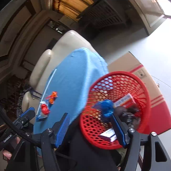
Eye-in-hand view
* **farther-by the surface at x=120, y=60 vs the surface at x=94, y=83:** 12.6 cm
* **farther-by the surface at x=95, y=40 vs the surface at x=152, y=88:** 194.4 cm
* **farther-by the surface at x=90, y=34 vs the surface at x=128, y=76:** 211.6 cm
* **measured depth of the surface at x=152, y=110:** 21.1 cm
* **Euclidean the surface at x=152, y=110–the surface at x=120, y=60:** 33.1 cm
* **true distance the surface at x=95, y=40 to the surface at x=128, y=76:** 238.8 cm
